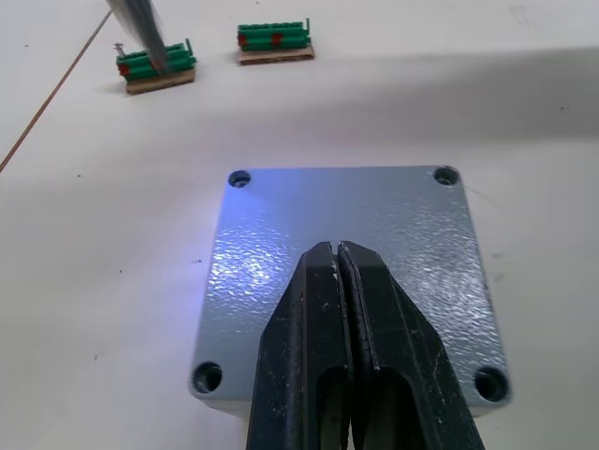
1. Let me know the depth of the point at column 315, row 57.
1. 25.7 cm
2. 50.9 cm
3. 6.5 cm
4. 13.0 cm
1
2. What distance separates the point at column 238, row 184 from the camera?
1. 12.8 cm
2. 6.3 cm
1
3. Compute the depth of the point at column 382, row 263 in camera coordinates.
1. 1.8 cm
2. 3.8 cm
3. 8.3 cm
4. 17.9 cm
3
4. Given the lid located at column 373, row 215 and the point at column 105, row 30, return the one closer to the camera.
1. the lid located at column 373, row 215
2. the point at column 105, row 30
1
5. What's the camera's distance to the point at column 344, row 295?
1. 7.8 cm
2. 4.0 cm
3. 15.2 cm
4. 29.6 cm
1
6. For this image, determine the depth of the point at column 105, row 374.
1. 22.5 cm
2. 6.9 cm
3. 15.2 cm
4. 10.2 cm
3
